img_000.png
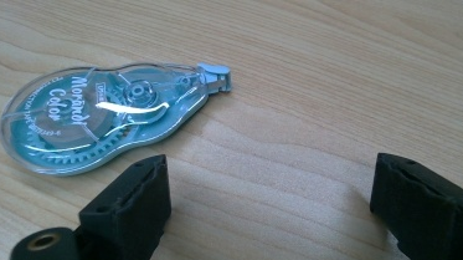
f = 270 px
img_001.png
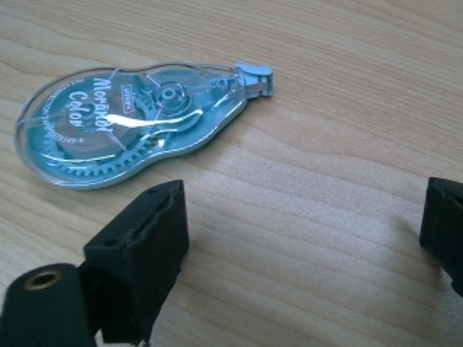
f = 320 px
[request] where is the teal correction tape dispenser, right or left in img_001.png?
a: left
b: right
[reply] a
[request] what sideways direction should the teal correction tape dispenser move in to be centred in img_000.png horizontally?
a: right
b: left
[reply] a
